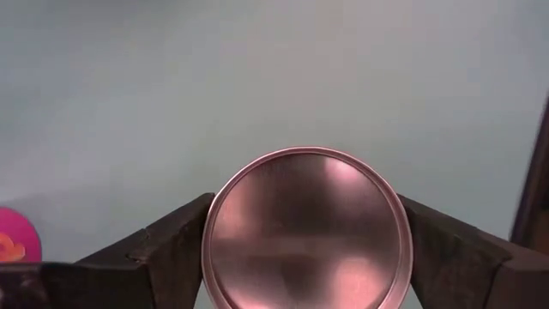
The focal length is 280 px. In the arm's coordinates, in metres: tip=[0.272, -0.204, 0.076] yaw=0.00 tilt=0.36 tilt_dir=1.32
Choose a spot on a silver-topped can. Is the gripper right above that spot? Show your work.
Silver-topped can: pixel (306, 231)
Where the gripper would land: (302, 205)
Error right in the image ≈ -0.001 m
Error up in the image ≈ -0.005 m
Image right, in the arm's axes = (cos(yaw), sin(yaw)) = (cos(0.00), sin(0.00)) = (1.000, 0.000)
Image up, in the arm's axes = (-sin(yaw), cos(yaw)) = (0.000, 1.000)
Move = error right * image right + error up * image up = -0.001 * (1.000, 0.000) + (-0.005) * (0.000, 1.000) = (-0.001, -0.005) m
Goal = tip + move = (0.272, -0.204) + (-0.001, -0.005) = (0.271, -0.209) m
Distance to move = sqrt((-0.001)^2 + (-0.005)^2) = 0.005 m
Lined up (within 0.02 m)? 0.005 < 0.02, so yes
